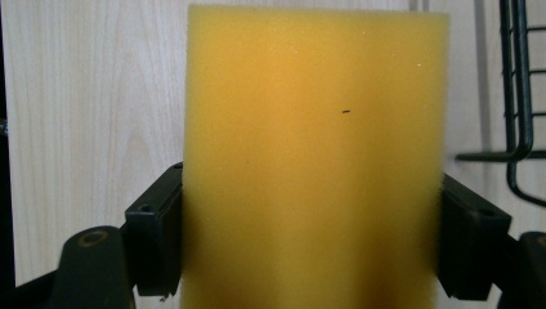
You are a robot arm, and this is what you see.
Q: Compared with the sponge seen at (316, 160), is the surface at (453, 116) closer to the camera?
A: no
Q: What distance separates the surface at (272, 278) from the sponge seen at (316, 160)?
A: The segment joining the surface at (272, 278) and the sponge seen at (316, 160) has a length of 1.3 inches.
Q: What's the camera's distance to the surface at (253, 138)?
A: The surface at (253, 138) is at a depth of 2.9 inches.
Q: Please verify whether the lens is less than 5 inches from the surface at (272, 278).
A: yes
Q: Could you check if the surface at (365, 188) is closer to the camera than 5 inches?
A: yes
